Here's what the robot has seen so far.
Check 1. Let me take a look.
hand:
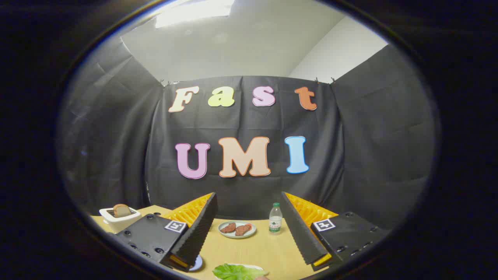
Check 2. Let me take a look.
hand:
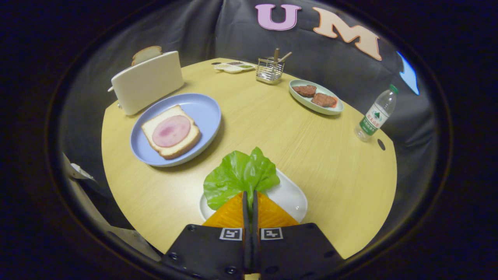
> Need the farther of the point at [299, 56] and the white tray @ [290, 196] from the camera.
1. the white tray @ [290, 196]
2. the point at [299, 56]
2
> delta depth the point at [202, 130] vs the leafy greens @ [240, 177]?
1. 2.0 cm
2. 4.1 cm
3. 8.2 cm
3
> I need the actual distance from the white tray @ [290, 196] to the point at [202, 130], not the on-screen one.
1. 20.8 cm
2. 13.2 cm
1
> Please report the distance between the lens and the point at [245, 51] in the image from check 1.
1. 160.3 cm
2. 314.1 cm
1
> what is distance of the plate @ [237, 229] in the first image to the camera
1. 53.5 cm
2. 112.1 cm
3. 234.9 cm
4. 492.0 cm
1
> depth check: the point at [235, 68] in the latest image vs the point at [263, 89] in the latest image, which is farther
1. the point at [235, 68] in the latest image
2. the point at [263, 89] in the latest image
1
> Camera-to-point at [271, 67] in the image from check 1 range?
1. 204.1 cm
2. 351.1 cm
1
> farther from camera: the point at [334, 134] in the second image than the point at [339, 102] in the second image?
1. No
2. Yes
1
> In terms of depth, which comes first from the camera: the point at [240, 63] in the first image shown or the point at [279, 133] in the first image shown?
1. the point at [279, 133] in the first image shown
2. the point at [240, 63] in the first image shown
1
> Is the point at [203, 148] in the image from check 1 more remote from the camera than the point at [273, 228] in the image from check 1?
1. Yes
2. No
1
